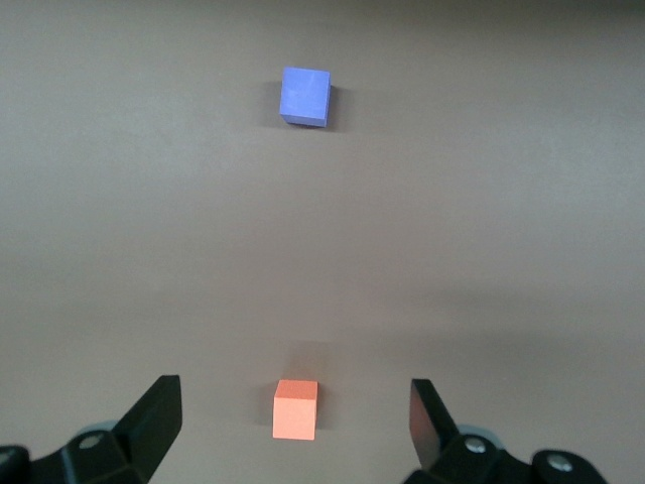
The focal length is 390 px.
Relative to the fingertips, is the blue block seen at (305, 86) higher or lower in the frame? Higher
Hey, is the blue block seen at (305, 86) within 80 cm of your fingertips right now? Yes
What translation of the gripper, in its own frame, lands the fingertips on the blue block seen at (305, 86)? 1.0 cm left, 22.1 cm up, 36.3 cm forward
